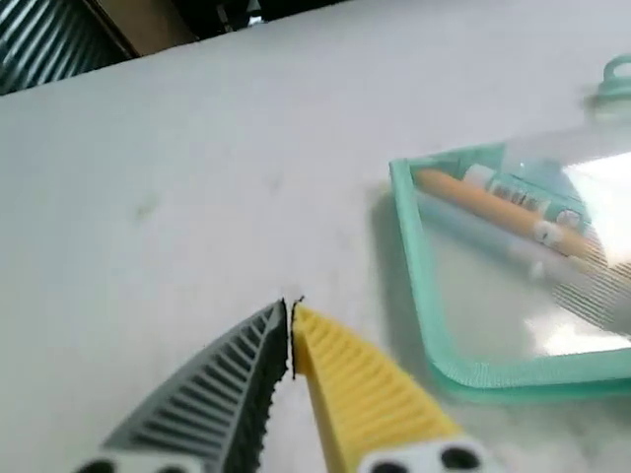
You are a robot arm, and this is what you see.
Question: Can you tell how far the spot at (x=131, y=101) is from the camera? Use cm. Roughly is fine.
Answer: 38

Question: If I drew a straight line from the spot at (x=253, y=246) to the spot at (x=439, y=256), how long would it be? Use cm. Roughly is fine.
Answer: 10

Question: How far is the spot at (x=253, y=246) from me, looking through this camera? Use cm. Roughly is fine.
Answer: 25

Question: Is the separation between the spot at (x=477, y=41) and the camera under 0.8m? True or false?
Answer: True.

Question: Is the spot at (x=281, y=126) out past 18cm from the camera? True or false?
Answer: True.

